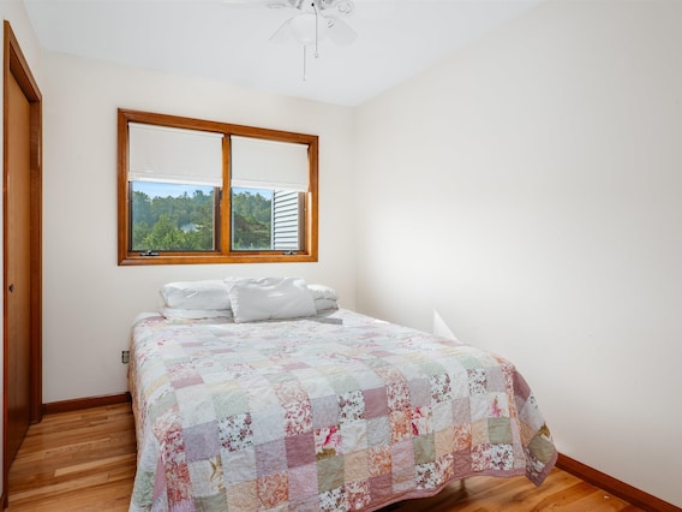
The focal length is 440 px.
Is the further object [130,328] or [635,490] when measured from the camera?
[130,328]

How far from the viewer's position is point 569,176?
242cm

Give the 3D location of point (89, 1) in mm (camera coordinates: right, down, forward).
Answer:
(-1433, -1446, 2488)

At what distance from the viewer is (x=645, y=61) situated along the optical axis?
2.09 meters

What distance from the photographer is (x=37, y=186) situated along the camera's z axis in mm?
2919

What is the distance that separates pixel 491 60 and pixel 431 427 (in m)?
2.31

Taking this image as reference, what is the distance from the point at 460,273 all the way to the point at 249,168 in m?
2.03

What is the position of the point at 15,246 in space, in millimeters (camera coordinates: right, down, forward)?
(-1860, -51, 2487)

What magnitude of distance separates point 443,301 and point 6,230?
2.68 metres

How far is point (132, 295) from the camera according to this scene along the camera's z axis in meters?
3.38

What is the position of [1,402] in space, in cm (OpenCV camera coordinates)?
(-151, 65, 194)

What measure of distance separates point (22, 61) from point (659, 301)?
3.40 metres

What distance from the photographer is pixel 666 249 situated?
2019 mm

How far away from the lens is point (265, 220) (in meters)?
4.07

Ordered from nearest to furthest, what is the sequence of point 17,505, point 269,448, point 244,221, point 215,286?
point 269,448, point 17,505, point 215,286, point 244,221

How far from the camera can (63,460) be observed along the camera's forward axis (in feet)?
7.99

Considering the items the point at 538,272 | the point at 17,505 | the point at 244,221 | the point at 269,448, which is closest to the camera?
the point at 269,448

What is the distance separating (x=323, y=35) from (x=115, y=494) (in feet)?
8.93

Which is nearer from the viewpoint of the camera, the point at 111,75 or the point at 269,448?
the point at 269,448

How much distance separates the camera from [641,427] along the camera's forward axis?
211cm

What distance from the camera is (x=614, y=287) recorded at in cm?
222

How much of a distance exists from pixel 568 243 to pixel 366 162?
2.20 m
